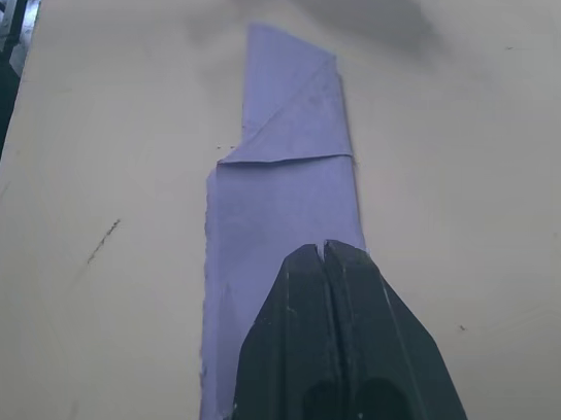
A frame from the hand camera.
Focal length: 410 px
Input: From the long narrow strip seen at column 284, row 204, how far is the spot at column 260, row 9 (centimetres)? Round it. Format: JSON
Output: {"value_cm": 10}
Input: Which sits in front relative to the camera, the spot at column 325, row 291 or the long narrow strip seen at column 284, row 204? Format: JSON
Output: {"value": "spot at column 325, row 291"}
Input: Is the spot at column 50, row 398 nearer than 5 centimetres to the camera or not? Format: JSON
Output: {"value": false}
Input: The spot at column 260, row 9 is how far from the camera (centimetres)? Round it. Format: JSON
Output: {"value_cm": 17}
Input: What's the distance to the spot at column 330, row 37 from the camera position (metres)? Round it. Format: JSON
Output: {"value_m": 0.15}
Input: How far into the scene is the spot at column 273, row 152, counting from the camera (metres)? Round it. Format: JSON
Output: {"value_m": 0.12}
